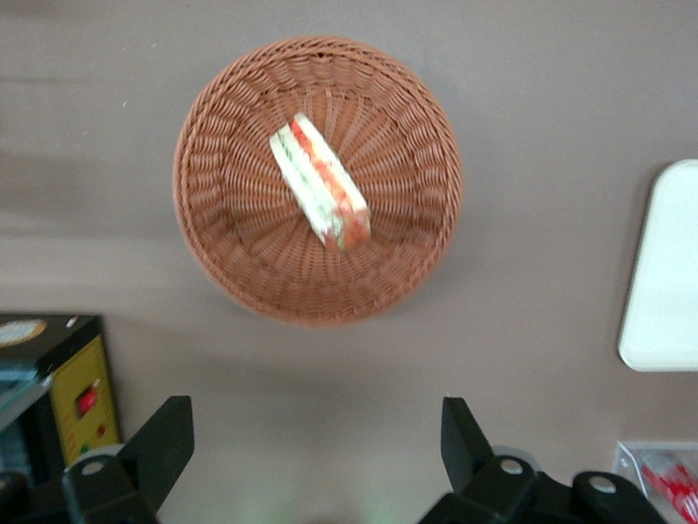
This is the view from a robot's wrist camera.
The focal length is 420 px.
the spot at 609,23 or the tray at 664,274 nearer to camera Of the spot at 609,23 and the tray at 664,274, the shallower in depth is the spot at 609,23.
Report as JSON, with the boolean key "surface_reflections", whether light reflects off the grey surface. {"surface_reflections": true}
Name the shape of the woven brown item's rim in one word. Round
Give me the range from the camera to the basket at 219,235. In this image, the depth of the basket at 219,235 is roughly 0.470m.
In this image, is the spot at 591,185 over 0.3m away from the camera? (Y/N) Y
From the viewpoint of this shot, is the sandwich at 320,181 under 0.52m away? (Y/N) Y
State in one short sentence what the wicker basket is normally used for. It is normally used for holding or serving items such as food.
